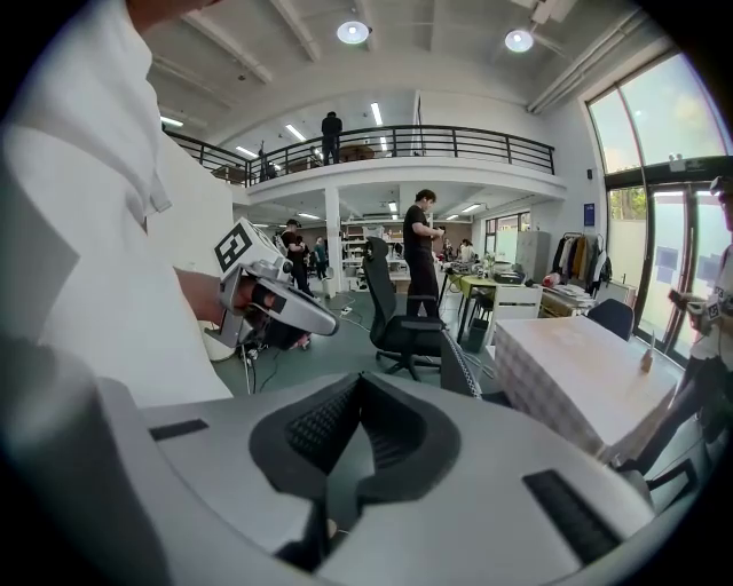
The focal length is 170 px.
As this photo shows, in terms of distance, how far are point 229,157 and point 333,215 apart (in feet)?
11.772

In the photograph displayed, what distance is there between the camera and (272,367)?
1503 mm

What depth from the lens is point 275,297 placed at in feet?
0.582

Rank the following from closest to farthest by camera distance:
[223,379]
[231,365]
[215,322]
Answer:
[215,322] < [223,379] < [231,365]

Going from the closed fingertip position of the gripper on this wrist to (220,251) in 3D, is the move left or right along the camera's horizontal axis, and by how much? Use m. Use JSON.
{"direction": "left", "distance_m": 0.174}

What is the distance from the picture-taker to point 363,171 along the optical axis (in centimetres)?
313.4

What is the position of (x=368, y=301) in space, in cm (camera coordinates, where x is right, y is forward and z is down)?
(5.9, 340.1, 22.3)

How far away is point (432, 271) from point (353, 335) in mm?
1269

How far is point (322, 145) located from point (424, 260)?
376.4 centimetres

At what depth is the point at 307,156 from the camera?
141.71 inches

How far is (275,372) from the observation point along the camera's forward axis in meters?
1.450

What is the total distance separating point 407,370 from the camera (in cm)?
145.7

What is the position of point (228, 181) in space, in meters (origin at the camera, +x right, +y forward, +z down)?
(-3.555, 3.377, -2.839)

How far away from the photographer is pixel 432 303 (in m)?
2.093

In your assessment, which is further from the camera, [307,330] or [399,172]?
[399,172]

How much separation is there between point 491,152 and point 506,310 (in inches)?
157.02

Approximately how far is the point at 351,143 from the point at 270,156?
2.321m

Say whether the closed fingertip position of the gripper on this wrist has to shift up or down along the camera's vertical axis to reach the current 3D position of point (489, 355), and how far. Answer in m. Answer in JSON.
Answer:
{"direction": "down", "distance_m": 0.373}

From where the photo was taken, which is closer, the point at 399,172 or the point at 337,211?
the point at 399,172

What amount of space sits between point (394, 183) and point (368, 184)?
562 mm

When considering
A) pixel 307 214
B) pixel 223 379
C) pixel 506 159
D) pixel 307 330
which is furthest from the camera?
pixel 307 214

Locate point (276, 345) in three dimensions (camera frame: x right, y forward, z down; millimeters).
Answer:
(-122, 219, 76)

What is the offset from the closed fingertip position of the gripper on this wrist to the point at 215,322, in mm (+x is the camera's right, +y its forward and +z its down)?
(-209, 97, -7)

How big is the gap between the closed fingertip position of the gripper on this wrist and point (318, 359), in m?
1.761

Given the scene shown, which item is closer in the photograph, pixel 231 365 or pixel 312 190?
pixel 231 365

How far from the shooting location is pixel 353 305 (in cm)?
322.3

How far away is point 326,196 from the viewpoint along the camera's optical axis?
3.433 metres
